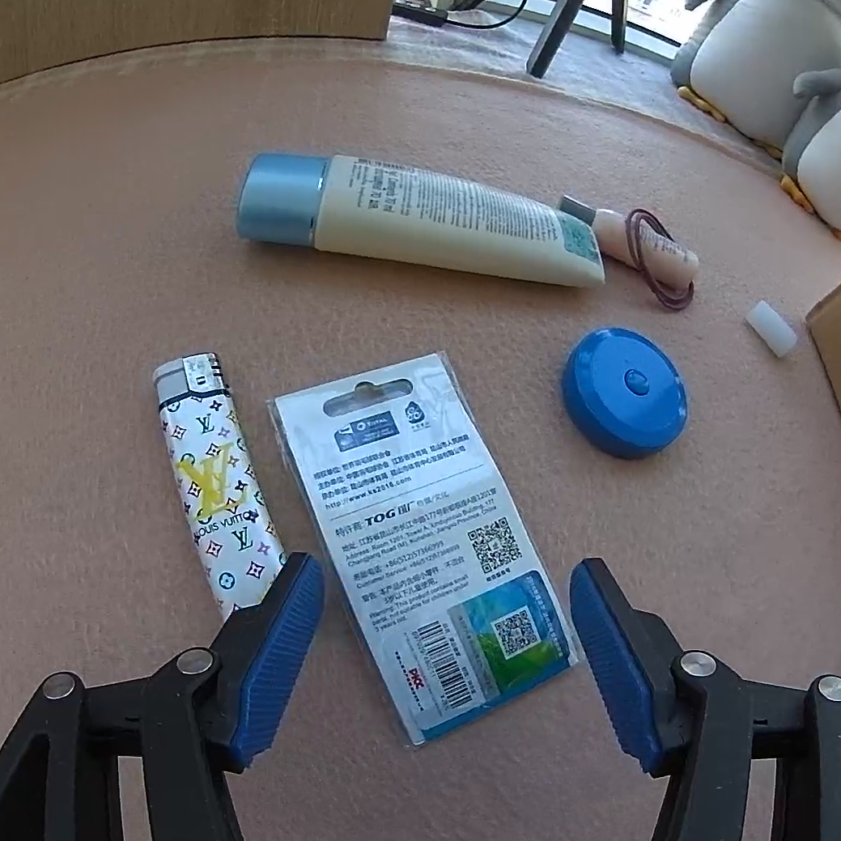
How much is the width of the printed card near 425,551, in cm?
5.6 centimetres
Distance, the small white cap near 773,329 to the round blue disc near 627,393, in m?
0.126 metres
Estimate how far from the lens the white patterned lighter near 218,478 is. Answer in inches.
4.9 inches
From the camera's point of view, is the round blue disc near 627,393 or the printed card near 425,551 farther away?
the round blue disc
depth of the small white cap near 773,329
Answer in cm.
21.9 centimetres
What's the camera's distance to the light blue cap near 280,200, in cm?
15.3 centimetres
